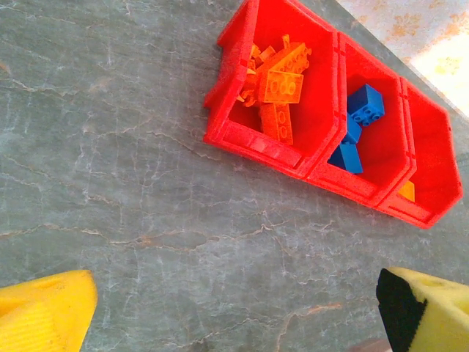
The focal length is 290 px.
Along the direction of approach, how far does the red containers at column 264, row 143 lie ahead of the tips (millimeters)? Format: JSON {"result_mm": 201}
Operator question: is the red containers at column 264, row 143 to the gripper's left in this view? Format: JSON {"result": false}
